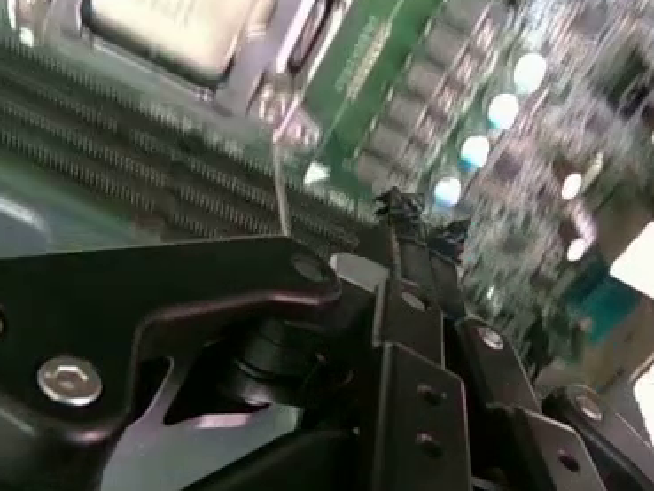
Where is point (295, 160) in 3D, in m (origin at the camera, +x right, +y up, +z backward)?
(-0.009, 0.026, -0.217)

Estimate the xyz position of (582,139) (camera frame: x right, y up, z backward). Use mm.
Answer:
(74, 31, -204)

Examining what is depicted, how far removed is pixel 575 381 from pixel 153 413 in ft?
0.530

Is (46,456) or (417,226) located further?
(417,226)

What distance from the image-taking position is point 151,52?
0.647 feet

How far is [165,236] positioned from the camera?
0.768 feet

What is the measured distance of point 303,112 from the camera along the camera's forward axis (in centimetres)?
20.8

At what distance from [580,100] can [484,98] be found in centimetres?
2.7

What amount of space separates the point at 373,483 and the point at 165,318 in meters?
0.033

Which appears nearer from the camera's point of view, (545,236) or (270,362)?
(270,362)

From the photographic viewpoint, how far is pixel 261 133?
0.696ft

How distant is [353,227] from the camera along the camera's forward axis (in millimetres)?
226

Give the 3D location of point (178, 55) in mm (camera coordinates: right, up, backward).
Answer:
(-40, 51, -196)

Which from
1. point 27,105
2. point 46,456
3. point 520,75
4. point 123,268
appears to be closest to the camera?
point 46,456

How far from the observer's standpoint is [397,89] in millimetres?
197

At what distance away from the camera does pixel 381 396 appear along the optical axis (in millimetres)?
86

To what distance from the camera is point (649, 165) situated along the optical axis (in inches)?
8.08

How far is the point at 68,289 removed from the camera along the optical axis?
0.083 m

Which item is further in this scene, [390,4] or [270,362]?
[390,4]

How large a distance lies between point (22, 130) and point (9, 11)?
0.035 metres

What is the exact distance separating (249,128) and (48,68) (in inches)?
2.32

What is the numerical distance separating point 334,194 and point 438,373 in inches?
5.11

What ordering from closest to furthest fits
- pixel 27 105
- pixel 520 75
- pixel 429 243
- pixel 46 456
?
1. pixel 46 456
2. pixel 429 243
3. pixel 520 75
4. pixel 27 105
